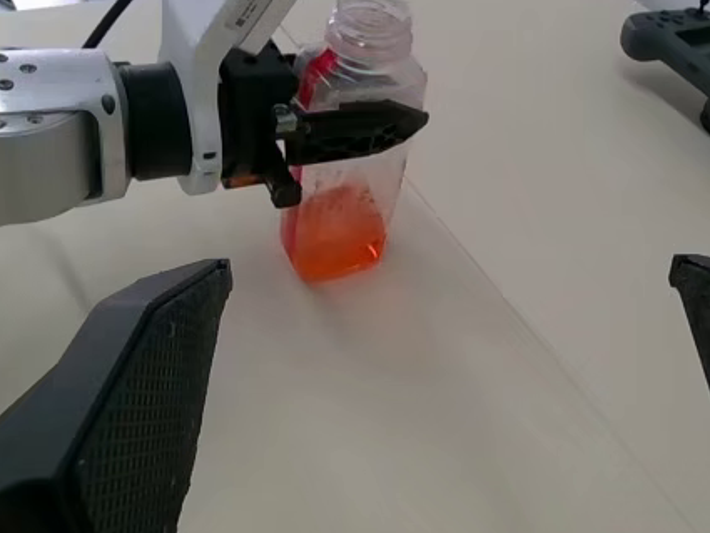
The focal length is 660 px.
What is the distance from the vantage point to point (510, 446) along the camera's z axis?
32.3 cm

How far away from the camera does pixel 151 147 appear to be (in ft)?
0.921

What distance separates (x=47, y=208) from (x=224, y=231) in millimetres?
134

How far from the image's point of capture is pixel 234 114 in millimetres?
281

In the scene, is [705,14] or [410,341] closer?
[410,341]

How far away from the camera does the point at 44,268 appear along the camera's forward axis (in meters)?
0.365

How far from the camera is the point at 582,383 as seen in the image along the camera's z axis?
13.82 inches

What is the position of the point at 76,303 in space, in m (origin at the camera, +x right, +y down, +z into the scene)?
(-0.144, 0.019, 0.351)

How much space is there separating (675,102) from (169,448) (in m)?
0.583

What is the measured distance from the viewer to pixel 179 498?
3.30 inches

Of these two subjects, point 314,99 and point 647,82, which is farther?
point 647,82

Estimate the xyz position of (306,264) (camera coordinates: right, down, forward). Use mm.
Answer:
(-26, -1, 370)

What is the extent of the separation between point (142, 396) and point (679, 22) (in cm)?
59.1

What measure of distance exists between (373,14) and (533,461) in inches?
8.79

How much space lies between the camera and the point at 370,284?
0.382 meters

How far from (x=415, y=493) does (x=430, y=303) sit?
0.111 meters

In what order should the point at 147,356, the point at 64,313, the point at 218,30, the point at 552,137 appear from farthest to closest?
the point at 552,137 → the point at 64,313 → the point at 218,30 → the point at 147,356

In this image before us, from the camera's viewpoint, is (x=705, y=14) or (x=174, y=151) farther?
(x=705, y=14)

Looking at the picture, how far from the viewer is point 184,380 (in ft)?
0.280

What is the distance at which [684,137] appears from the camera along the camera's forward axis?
20.31 inches

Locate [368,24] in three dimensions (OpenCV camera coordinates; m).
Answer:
(0.006, -0.107, 0.283)

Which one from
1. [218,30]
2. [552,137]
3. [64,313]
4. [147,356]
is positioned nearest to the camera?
[147,356]

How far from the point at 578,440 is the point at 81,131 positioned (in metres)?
0.269
